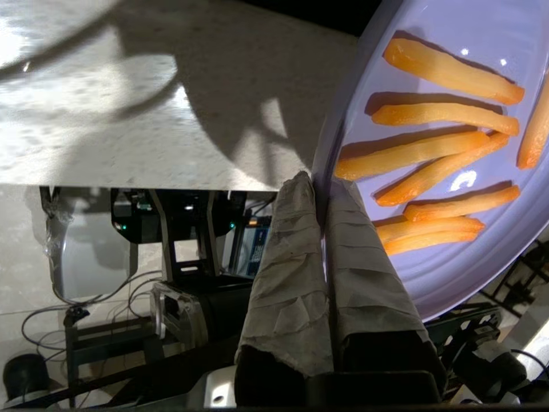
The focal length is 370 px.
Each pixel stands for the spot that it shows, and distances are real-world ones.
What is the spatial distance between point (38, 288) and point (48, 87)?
48.84 inches

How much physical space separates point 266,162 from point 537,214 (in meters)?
0.160

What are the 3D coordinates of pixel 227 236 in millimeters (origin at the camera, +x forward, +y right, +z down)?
(1000, -125, 82)

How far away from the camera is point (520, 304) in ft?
6.724

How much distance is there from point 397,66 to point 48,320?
4.750 feet

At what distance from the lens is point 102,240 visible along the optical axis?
0.870m

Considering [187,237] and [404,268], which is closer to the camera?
[404,268]

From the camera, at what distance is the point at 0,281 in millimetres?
1112

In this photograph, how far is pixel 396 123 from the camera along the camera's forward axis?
0.152 metres

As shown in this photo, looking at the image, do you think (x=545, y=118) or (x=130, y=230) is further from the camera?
(x=130, y=230)

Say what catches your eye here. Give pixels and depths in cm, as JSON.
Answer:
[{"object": "fries", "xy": [453, 71], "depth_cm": 14.9}, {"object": "plate", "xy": [487, 252], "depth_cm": 21.7}]

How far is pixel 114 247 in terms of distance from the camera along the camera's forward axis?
2.932 feet

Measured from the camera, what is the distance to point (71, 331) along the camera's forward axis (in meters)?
1.249

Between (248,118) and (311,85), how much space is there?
0.133 feet

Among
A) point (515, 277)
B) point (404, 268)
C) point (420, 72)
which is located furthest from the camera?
point (515, 277)

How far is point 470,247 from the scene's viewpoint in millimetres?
215

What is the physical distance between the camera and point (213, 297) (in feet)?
1.701

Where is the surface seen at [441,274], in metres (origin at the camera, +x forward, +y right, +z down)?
(0.214, 0.098, 0.040)
